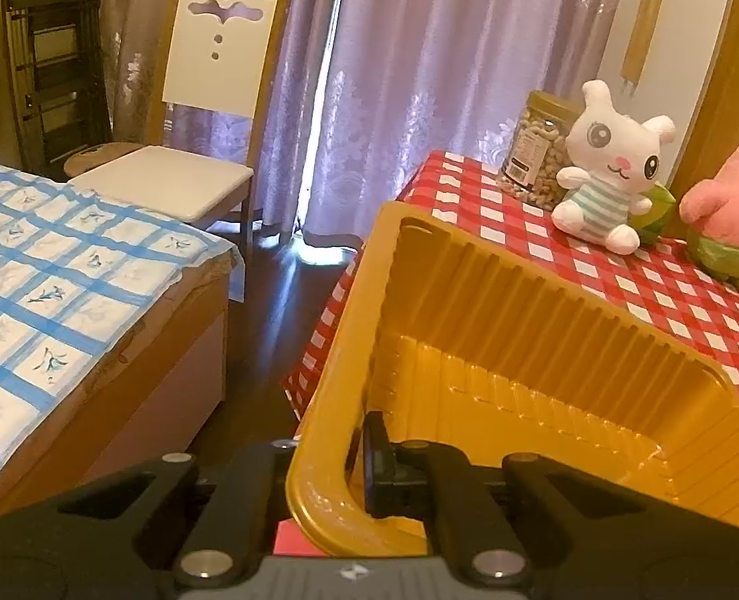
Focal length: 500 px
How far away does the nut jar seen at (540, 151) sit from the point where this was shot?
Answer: about 0.562 meters
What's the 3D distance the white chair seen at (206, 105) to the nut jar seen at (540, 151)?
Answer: about 1.075 meters
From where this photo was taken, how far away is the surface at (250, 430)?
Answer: about 1.127 meters
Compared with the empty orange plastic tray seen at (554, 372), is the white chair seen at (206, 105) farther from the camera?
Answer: yes
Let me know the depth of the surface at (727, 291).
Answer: about 0.563 meters
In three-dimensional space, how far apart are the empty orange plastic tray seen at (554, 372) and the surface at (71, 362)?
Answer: about 0.585 meters
